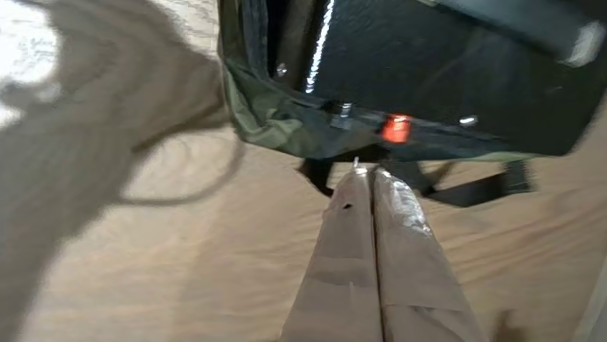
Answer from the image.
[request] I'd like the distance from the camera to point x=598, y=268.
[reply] 0.860 meters
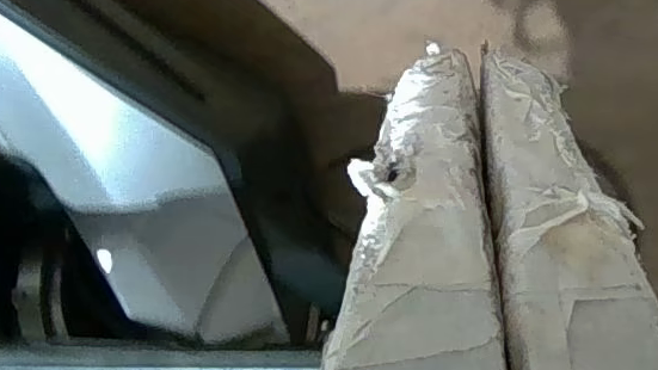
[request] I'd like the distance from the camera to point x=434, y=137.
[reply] 0.095 meters
